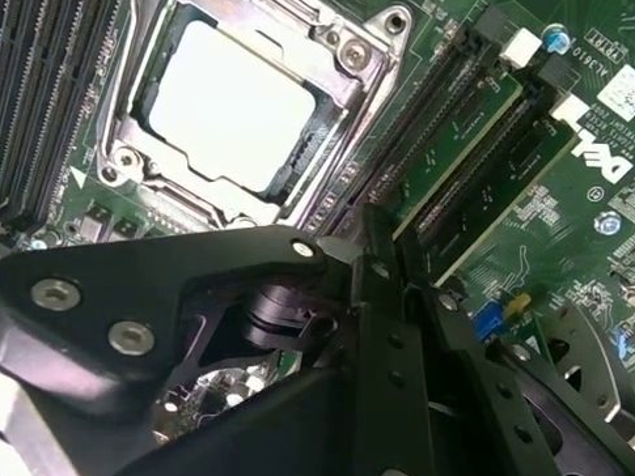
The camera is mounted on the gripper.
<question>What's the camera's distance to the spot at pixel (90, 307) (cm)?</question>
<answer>7.6 centimeters.</answer>
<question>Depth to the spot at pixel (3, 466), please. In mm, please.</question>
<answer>80 millimeters.</answer>
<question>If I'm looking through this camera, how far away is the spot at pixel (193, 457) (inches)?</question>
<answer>2.5 inches.</answer>
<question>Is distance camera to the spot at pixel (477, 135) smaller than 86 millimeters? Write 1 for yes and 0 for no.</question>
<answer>0</answer>
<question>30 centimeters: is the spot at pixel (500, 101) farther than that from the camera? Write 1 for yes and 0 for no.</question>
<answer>0</answer>
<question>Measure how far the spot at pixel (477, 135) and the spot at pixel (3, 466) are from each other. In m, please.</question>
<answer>0.131 meters.</answer>
